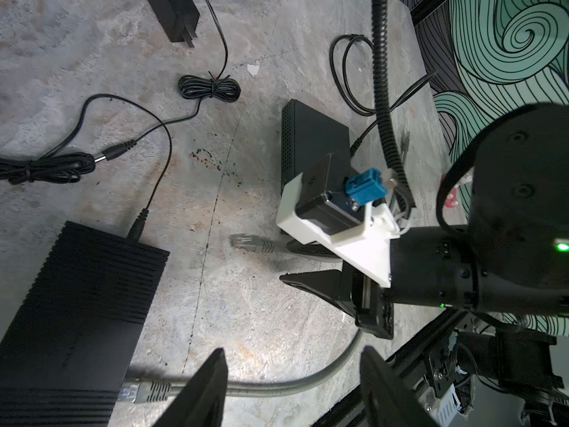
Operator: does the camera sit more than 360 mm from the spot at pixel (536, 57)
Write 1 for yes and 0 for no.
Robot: 1
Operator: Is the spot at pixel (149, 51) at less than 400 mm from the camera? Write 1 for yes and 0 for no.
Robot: 1
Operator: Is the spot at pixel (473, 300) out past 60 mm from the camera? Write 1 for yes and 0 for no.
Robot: 1
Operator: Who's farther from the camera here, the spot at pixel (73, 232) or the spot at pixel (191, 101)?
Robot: The more distant is the spot at pixel (191, 101).
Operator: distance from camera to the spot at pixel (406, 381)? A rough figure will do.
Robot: I'd estimate 344 mm.
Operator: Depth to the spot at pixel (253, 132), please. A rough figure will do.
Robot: 289 mm or so.
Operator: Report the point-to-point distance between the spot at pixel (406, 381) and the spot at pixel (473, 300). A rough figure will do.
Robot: It comes to 271 mm.
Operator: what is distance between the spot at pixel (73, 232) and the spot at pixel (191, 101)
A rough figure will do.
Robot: Somewhere around 158 mm.
